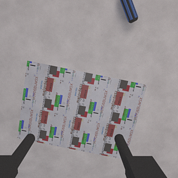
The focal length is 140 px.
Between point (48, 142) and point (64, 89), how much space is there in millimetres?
151

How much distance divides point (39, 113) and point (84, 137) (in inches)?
5.29

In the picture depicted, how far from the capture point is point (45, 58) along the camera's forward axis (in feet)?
1.114

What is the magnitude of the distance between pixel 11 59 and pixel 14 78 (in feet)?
0.152

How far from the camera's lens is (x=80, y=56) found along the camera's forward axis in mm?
339

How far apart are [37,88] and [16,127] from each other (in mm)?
124

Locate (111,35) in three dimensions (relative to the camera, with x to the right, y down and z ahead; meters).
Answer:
(0.053, -0.125, 0.329)

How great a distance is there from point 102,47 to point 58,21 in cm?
11.9

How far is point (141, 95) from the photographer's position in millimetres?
361

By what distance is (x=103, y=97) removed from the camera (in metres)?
0.361

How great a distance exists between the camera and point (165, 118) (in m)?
0.374

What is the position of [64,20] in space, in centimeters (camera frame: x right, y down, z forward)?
(-5.6, -15.7, 32.2)

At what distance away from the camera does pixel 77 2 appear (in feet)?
1.029

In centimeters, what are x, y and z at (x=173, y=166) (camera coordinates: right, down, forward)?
(22.5, 20.7, 40.4)

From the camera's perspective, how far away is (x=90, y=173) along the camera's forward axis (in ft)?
1.339

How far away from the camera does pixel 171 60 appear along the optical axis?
1.124 ft

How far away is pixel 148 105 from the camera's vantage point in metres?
0.367

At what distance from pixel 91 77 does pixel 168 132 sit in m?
0.245
